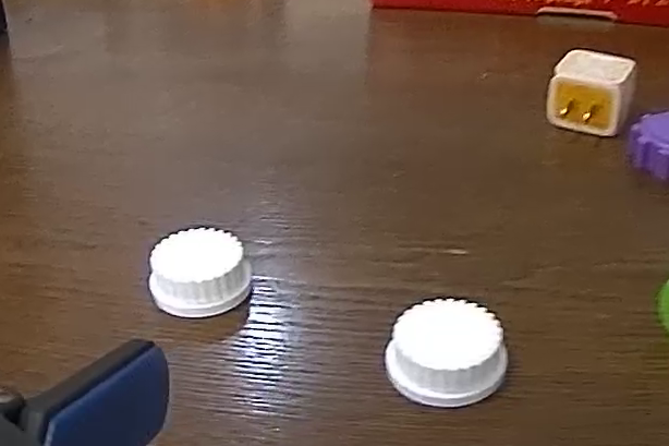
(1) Where would you grab the white ridged cap at pixel (448, 346), its left or right side, to pull it out toward the nearest side edge of the image?
Options: left | right
Solution: right
(2) Relative to the white ridged cap at pixel (448, 346), is the camera's pointing error a leftward one?
Options: no | yes
Solution: yes
